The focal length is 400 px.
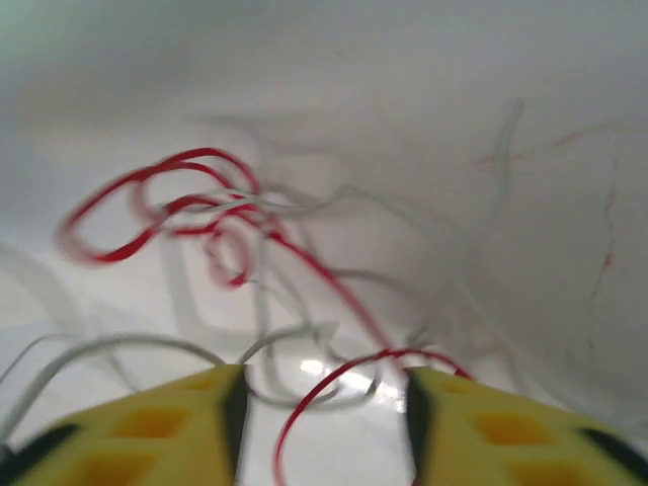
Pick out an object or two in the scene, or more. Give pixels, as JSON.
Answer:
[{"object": "red cable", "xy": [193, 199]}]

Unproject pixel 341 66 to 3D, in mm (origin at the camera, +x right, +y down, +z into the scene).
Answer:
(7, -63, 140)

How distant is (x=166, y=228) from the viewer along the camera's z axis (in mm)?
189

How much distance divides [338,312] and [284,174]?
0.06 metres

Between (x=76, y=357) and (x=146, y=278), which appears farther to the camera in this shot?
(x=76, y=357)

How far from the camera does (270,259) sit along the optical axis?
0.519ft

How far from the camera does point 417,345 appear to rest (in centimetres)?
12.9

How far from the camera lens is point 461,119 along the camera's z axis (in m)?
0.12

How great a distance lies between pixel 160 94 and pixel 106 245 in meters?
0.09

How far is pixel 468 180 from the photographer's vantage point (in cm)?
12.0

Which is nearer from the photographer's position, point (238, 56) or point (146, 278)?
point (238, 56)

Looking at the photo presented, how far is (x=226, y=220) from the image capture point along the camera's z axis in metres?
0.17

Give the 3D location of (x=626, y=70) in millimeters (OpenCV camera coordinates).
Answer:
(77, -44, 100)

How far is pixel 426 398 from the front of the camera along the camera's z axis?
75 millimetres

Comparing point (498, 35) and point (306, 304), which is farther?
point (306, 304)

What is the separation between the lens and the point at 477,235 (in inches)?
4.69

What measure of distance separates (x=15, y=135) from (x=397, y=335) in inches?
11.07

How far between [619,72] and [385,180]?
6.8 centimetres
